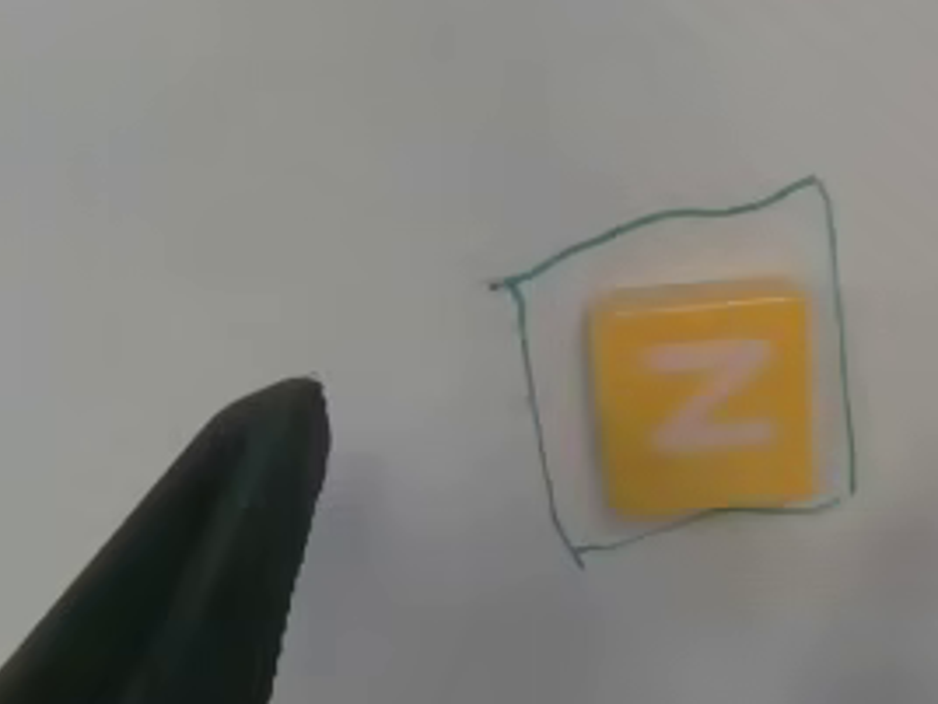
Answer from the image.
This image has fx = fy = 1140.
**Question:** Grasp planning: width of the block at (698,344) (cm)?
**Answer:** Around 3.1 cm.

